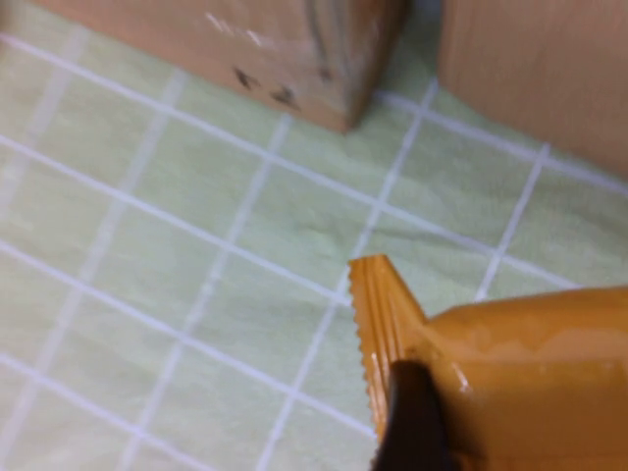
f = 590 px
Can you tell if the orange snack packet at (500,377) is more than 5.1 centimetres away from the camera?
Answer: yes
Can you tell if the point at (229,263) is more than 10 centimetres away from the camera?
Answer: yes
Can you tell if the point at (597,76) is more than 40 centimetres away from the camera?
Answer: no
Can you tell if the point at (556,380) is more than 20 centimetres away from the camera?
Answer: no
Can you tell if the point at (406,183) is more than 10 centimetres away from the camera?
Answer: yes
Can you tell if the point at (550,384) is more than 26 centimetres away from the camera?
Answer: no
